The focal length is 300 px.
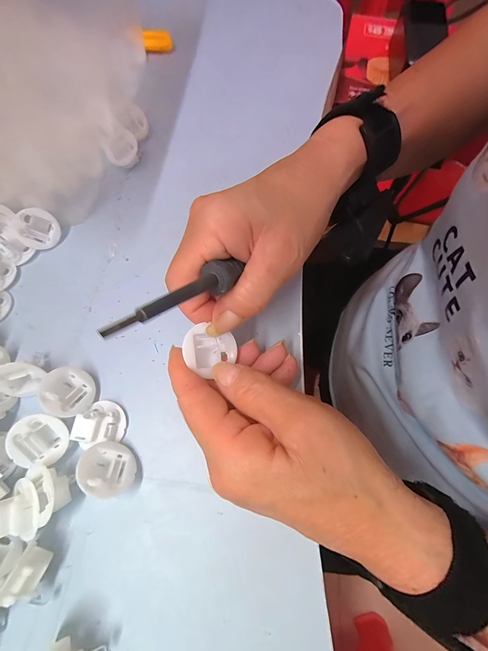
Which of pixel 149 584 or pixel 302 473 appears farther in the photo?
pixel 149 584

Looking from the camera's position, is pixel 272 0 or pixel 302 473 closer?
pixel 302 473

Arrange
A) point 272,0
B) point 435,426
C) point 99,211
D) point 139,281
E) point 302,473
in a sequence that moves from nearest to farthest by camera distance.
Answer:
point 302,473 → point 435,426 → point 139,281 → point 99,211 → point 272,0

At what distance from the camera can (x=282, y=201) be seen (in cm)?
15.4

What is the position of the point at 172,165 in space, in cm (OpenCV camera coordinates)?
(-7.2, -16.0, 29.5)

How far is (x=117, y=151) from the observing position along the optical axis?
0.917ft

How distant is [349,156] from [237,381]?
0.145 meters

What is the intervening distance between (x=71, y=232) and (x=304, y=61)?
33.3 centimetres

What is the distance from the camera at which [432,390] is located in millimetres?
205

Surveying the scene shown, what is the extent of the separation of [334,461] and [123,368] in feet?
0.523

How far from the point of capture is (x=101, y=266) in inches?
9.86

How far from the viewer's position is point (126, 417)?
0.201m

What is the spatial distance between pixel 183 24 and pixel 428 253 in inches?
16.19

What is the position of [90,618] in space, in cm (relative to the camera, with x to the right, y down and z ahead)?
(-8.3, 15.8, 15.9)

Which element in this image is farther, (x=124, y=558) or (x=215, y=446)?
(x=124, y=558)

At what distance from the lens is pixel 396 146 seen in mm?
192

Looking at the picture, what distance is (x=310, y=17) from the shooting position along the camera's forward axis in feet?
1.234

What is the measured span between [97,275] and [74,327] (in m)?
0.048

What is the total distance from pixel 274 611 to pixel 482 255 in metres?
0.223

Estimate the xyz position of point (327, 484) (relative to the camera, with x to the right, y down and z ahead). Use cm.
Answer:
(3.4, 6.4, 11.9)

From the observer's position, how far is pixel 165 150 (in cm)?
30.2

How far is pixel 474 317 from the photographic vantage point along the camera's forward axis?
167 mm

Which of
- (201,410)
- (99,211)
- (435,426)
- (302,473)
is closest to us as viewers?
(302,473)
